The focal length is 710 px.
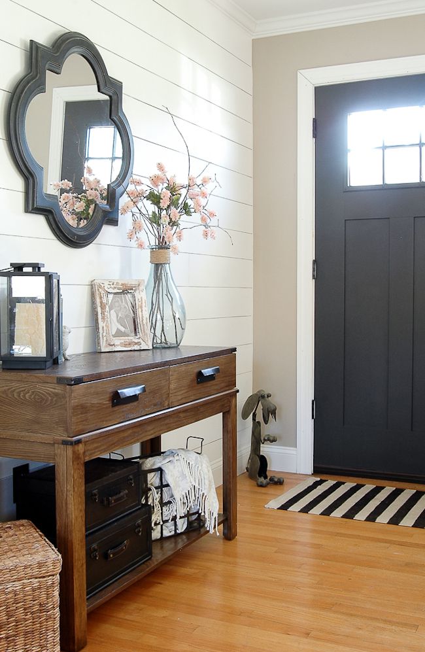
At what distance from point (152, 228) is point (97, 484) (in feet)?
3.75

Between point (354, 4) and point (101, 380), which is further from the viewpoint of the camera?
point (354, 4)

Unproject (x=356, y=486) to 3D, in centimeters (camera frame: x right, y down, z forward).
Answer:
(75, 84, 374)

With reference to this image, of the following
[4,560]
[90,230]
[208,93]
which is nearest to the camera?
[4,560]

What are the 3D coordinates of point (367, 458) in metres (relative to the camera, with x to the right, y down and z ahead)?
(0.85, 0.72, 3.92)

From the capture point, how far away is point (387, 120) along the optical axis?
3.80 meters

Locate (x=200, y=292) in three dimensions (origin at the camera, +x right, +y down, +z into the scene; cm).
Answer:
(-6, -16, 353)

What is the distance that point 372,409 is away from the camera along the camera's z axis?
389 centimetres

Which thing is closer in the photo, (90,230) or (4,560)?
(4,560)

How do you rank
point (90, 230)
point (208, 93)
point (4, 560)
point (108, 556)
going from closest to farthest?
1. point (4, 560)
2. point (108, 556)
3. point (90, 230)
4. point (208, 93)

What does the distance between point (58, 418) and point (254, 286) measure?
2390 millimetres

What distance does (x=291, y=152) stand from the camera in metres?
4.02

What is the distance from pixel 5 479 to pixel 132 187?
1283mm

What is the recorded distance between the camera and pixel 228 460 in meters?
2.93

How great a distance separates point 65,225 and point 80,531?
3.48 ft

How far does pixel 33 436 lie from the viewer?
194cm

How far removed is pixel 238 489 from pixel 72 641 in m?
1.80

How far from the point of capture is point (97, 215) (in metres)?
2.66

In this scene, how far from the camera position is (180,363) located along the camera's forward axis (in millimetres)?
2473

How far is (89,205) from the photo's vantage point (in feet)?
8.61

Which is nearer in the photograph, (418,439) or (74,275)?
(74,275)

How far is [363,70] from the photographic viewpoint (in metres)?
3.84

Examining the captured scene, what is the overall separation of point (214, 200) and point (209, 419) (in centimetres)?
112
